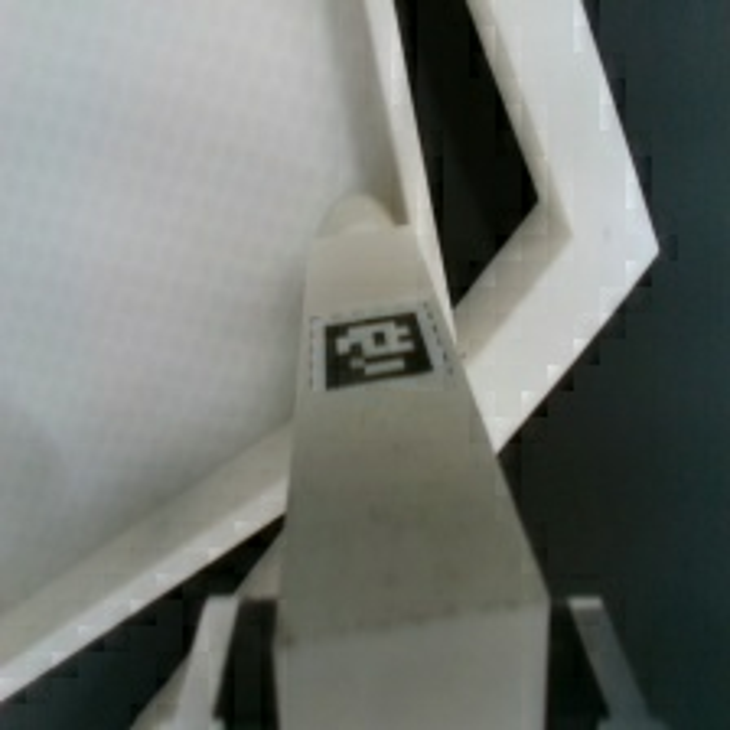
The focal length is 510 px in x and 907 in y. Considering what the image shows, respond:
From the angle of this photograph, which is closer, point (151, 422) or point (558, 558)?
point (151, 422)

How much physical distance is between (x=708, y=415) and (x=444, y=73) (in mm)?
130

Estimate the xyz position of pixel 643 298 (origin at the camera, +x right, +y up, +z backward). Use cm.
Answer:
(10.1, 1.3, -19.0)

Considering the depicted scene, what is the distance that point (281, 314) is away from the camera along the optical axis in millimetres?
183

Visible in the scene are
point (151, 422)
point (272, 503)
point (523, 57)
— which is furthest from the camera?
point (151, 422)

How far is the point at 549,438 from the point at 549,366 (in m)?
0.042

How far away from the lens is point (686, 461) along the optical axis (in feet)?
0.675

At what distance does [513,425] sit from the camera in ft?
0.547

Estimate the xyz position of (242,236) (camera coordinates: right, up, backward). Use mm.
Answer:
(-44, 24, -176)

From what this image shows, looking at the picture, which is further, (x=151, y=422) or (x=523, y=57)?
(x=151, y=422)

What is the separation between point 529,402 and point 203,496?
11.5cm

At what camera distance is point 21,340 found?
0.180 m

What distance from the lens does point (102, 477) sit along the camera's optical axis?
0.192 m

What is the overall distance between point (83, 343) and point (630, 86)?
0.195 meters

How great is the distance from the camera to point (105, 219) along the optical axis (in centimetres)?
17.3

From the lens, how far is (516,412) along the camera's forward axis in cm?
16.6

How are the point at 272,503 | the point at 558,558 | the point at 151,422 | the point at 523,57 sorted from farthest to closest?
1. the point at 558,558
2. the point at 151,422
3. the point at 272,503
4. the point at 523,57

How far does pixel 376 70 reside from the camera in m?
0.167

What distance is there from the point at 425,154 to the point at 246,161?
0.060 metres

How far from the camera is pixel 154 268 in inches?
6.98

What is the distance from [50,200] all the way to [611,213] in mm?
179

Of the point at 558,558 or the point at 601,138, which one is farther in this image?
the point at 558,558

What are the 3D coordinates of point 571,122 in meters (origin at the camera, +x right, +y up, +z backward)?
(0.058, 0.038, -0.149)
